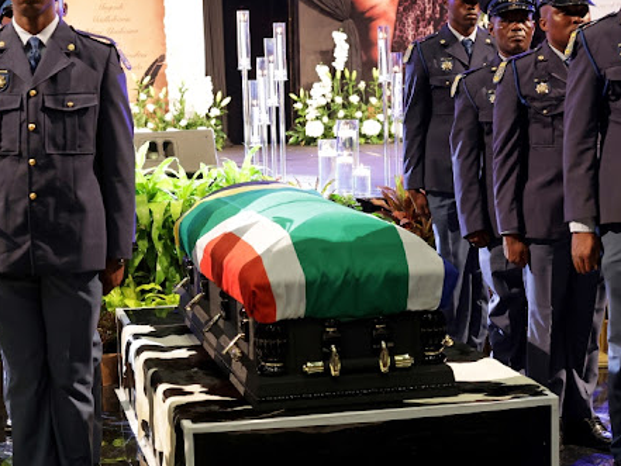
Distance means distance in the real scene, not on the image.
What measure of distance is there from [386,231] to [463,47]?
1794 mm

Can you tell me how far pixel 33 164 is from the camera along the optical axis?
3.50 m

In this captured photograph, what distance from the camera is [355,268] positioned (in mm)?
3701

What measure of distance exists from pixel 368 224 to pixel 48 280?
3.05 feet

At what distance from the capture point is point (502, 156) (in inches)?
177

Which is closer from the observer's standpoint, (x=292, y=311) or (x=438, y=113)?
(x=292, y=311)

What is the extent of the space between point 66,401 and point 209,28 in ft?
33.1

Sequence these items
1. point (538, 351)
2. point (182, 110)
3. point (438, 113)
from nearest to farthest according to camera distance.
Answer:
point (538, 351), point (438, 113), point (182, 110)

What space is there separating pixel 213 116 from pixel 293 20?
4.74 meters

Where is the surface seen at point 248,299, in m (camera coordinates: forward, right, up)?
(3.66, -0.17, -0.18)

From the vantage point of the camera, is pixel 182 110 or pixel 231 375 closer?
pixel 231 375

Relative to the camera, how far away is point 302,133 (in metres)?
12.8

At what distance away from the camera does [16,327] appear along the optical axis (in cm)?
350

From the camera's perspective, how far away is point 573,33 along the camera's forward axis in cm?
402

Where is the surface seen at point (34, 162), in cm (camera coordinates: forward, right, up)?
(350, -73, 19)

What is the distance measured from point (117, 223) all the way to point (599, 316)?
1.79 m

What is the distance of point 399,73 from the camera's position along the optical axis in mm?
7847

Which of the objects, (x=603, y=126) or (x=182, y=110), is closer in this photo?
(x=603, y=126)

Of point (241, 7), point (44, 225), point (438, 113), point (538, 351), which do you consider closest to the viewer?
point (44, 225)

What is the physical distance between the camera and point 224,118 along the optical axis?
1387 centimetres

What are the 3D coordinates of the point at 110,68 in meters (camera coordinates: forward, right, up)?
(3.61, -0.54, 0.45)

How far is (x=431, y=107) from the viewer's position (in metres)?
5.52

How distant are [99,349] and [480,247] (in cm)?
161
